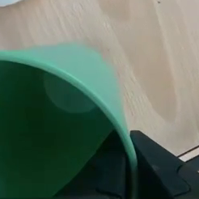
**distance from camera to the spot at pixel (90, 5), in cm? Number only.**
20.2

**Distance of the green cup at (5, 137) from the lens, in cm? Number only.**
14.2

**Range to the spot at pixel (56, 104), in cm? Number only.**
18.4

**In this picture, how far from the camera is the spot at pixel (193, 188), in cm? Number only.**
6.2

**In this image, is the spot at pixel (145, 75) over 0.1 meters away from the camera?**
yep

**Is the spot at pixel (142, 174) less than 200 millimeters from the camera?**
yep

